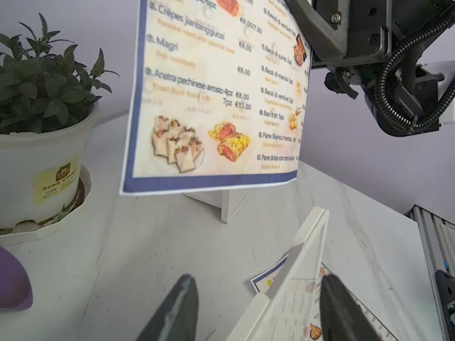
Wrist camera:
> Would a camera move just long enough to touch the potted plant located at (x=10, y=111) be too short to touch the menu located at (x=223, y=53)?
no
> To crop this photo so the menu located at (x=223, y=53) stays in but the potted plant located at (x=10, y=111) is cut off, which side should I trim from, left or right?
left
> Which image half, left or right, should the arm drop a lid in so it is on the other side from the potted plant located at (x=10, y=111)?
right
